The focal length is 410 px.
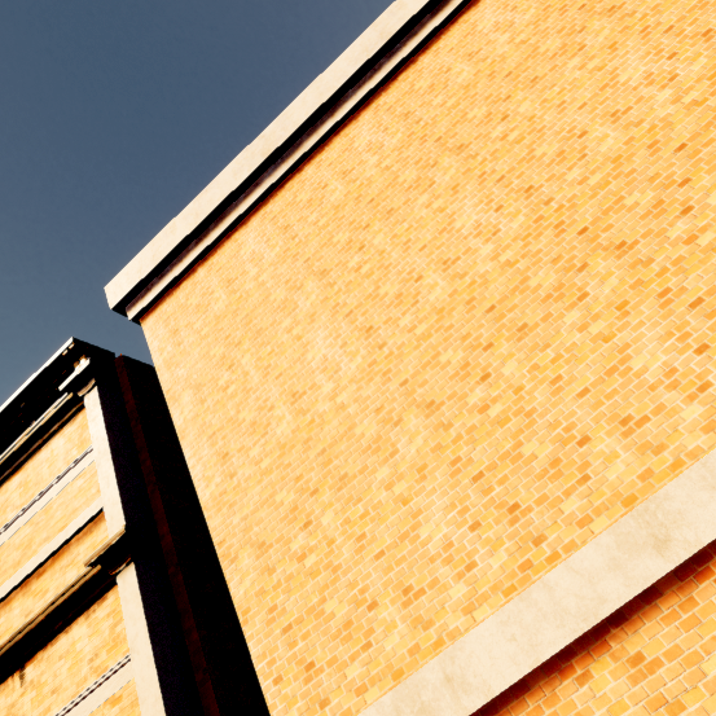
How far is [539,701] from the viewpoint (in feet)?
10.1

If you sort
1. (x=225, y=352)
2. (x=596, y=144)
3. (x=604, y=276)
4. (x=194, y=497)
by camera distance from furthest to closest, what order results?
(x=194, y=497)
(x=225, y=352)
(x=596, y=144)
(x=604, y=276)

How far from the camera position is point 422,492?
3.90 meters

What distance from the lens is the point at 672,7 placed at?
4.42m

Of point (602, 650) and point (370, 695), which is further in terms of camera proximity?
point (370, 695)

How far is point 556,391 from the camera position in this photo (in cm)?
369

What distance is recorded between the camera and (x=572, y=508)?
336 cm

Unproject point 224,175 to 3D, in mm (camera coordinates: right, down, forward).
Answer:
(-2202, -3021, 6645)

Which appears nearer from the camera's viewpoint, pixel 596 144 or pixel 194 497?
pixel 596 144

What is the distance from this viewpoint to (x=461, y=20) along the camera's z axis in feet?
19.1

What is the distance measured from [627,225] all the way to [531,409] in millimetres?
1976

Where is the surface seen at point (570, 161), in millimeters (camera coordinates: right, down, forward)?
(2253, -2105, 4345)

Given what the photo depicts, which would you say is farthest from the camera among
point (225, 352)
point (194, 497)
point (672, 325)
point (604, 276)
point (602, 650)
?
point (194, 497)

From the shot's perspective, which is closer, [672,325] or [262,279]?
[672,325]

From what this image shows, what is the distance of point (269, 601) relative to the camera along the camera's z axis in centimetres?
420

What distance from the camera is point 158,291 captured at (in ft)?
21.7

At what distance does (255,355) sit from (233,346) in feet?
1.46

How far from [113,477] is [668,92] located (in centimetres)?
777

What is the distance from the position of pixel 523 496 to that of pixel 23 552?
6.81 meters

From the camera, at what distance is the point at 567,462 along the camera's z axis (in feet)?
11.4

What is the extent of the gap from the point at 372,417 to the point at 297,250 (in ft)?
8.83

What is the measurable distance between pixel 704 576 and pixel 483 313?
2561 mm

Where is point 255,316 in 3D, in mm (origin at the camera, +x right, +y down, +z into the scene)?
(-1403, -582, 5610)
